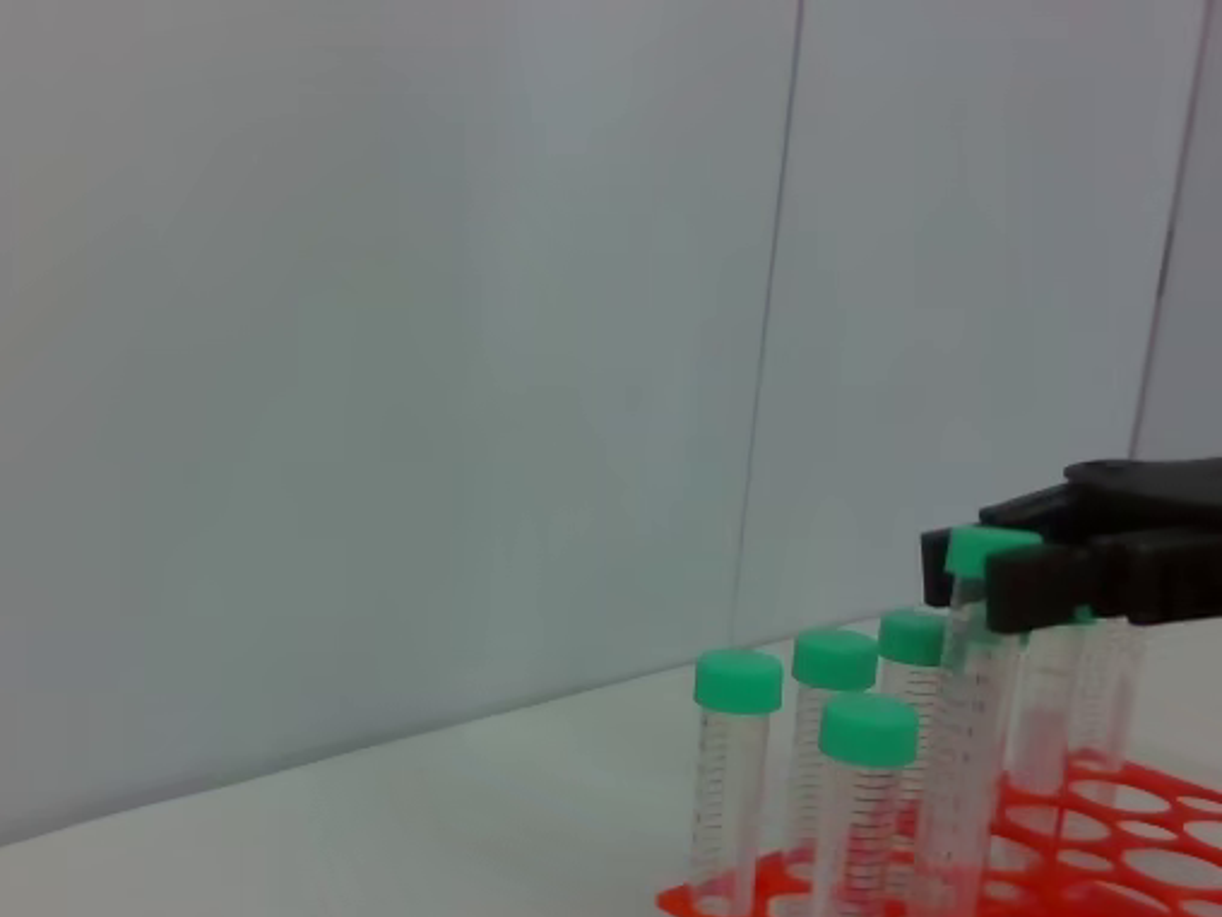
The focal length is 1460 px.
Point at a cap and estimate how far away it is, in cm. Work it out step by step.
Pixel: (867, 728)
Endpoints: (824, 722), (916, 738)
Size in pixels = √((916 - 824)² + (738 - 722)²) = 93 px
Real size ≈ 2.0 cm
Distance from the camera = focal length · real size / size in pixels = 1460 · 2.0 / 93 = 31.4 cm
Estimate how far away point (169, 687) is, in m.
0.543
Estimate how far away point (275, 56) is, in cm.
50.5
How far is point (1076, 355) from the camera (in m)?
0.888
